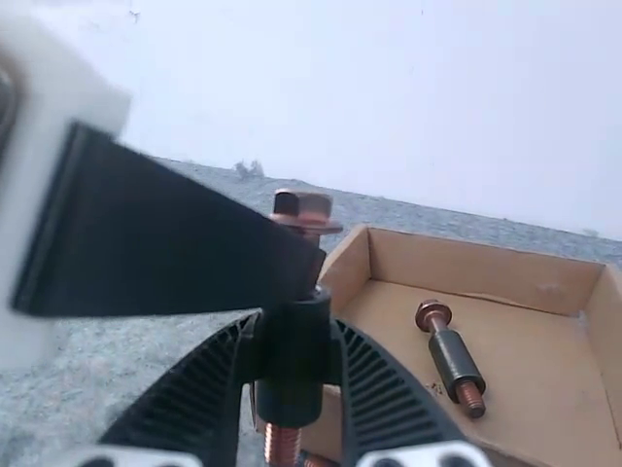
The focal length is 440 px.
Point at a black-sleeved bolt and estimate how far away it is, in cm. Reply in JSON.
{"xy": [465, 384], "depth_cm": 20.2}
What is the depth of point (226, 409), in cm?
8.8
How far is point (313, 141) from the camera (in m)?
0.48
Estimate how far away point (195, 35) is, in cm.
49.3
